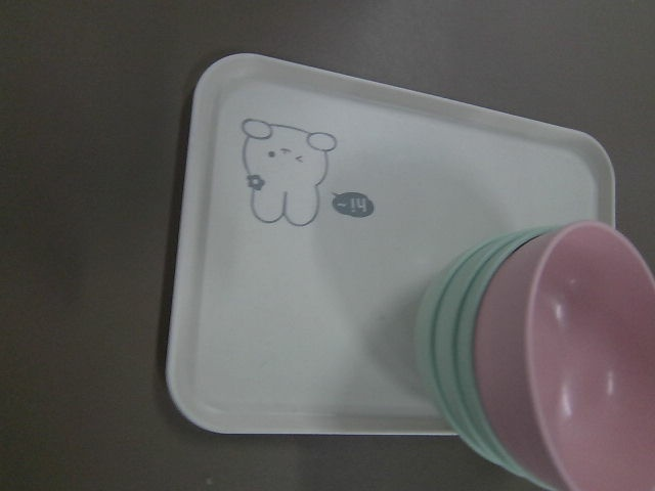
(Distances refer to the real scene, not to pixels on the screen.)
The distance from the point at [87, 90] to the point at [167, 265] is 10.7 cm.
The scene depth at the point at [167, 265] is 26.9 cm.
With the point at [33, 343] set to zero depth, the point at [295, 19] sits at 6.0 cm.
The real-world distance between the point at [295, 19] and the point at [186, 182] is approximately 12.9 cm.
Measured from the camera, the point at [87, 90] is 26.5 cm away.
